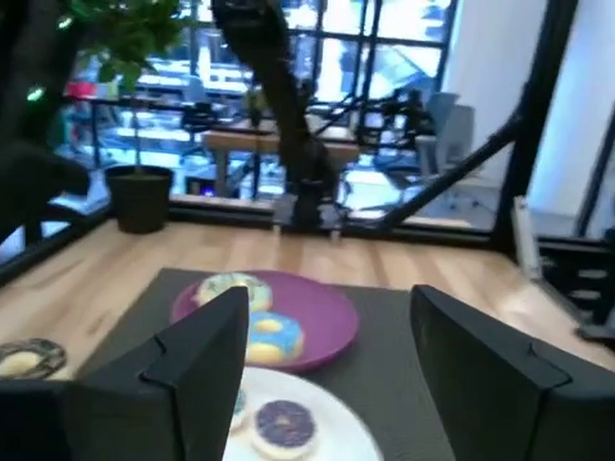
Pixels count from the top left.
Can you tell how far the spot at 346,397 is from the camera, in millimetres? Looks like 370mm.
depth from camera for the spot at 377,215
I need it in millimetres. Around 832mm.
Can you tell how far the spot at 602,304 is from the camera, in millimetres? That's 792mm.
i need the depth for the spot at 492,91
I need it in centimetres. Close to 384cm.
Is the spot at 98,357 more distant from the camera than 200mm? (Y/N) Y
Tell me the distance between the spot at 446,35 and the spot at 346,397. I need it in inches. Just about 160in.
